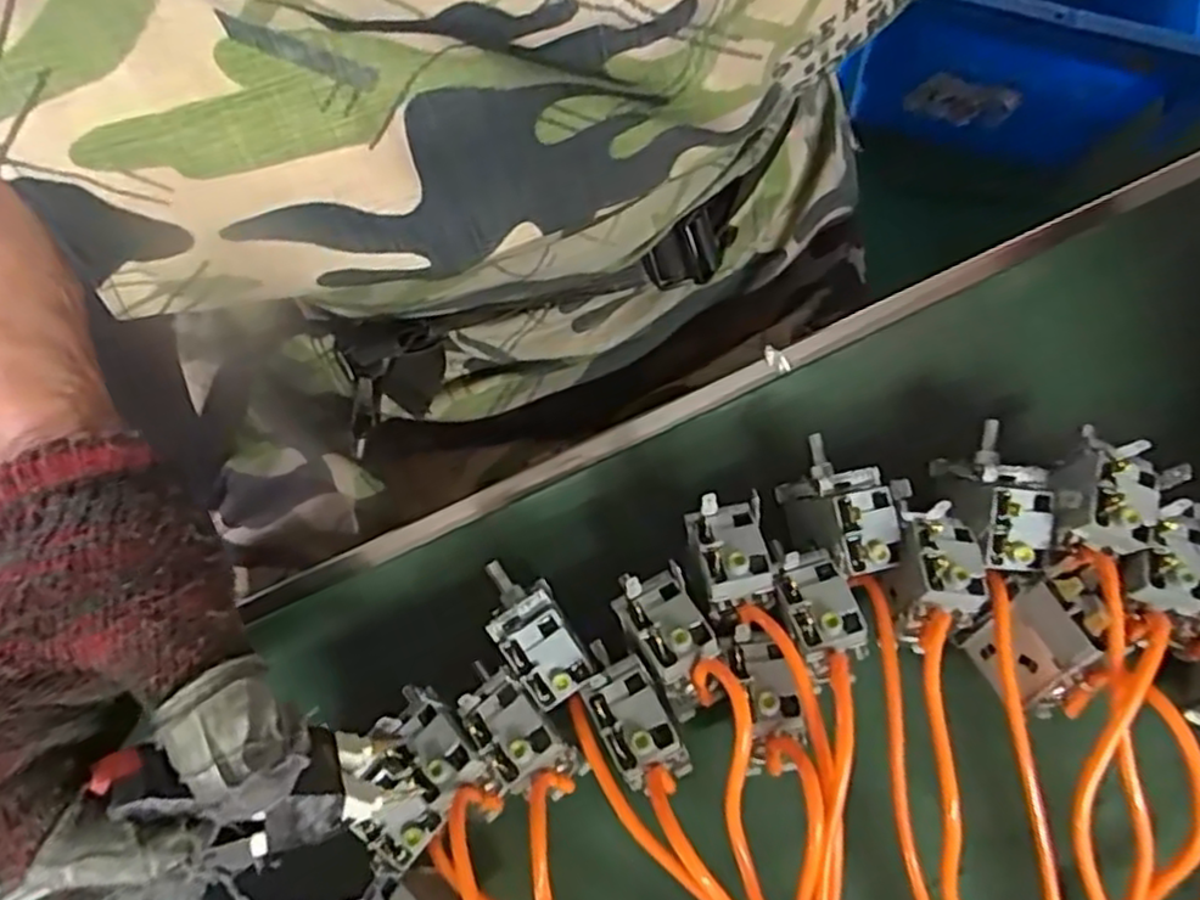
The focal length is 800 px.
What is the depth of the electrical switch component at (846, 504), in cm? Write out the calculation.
Opposite edges: (776, 487), (899, 559)
Actual size ≈ 5.6 cm
Size in the image = √((899 − 776)² + (559 − 487)²) = 143 px
Distance from the camera = focal length × actual size ÷ size in the image = 800 × 5.6 ÷ 143 = 31.3 cm
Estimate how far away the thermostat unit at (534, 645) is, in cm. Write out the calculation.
Opposite edges: (489, 562), (572, 696)
Actual size ≈ 5.8 cm
Size in the image = √((572 − 489)² + (696 − 562)²) = 158 px
Distance from the camera = focal length × actual size ÷ size in the image = 800 × 5.8 ÷ 158 = 29.4 cm
